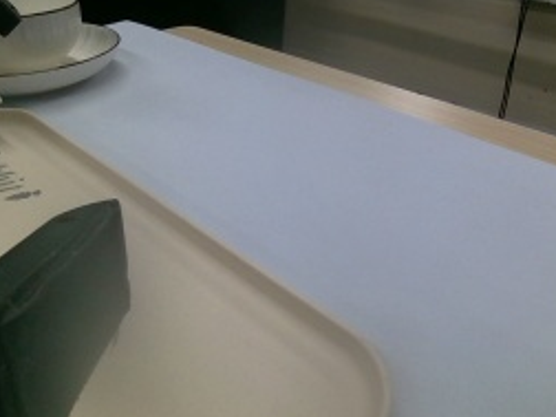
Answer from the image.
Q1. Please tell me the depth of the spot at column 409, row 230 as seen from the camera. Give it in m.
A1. 0.281 meters.

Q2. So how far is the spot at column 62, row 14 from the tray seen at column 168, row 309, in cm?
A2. 32.3 centimeters.

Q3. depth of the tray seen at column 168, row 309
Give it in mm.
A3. 228 millimeters.

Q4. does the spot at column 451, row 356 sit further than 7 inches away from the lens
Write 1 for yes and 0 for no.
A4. 1

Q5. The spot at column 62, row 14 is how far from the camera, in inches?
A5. 16.6 inches.

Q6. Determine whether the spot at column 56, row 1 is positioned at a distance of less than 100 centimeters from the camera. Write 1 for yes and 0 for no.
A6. 1

